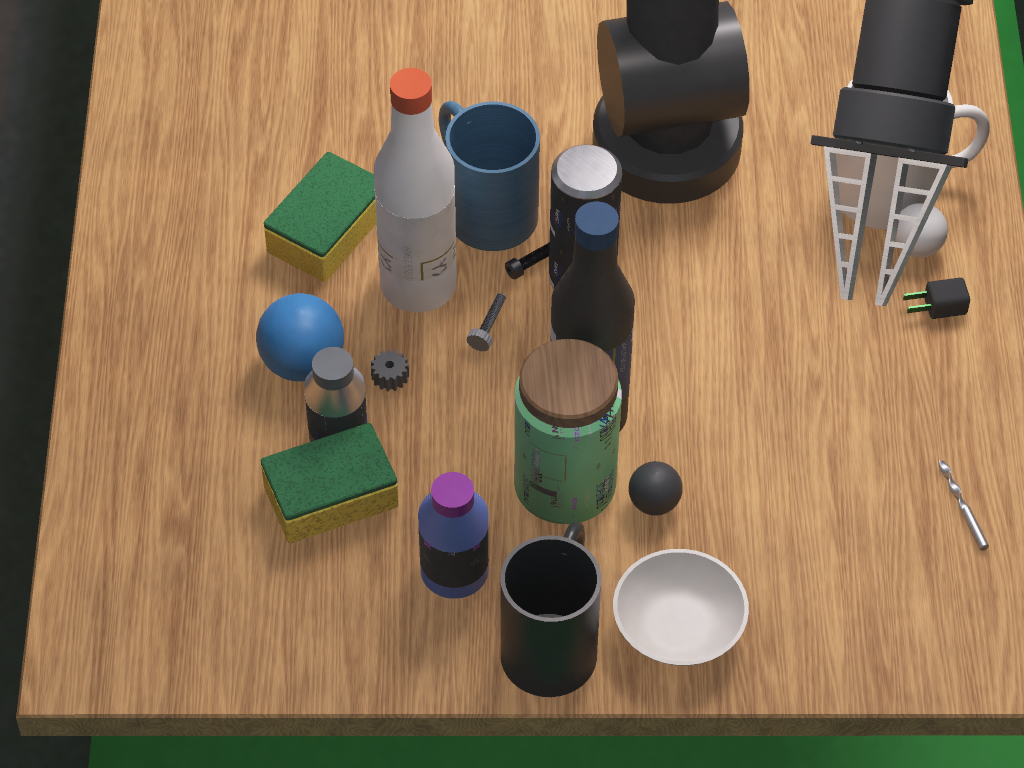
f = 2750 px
**Length of the straight line joining the drill bit seen at (x=964, y=508) and the bottle seen at (x=453, y=537)?**
About 0.39 meters, straight-line.

**Looking at the picture, what's the actual width of the bottle seen at (x=453, y=537)?**
Around 0.05 meters, I'd say.

**gripper aperture needed for the jar?**
I'd estimate 0.07 meters.

**Work out how far the gear is from the camera's viewpoint.**
Depth: 2.09 meters.

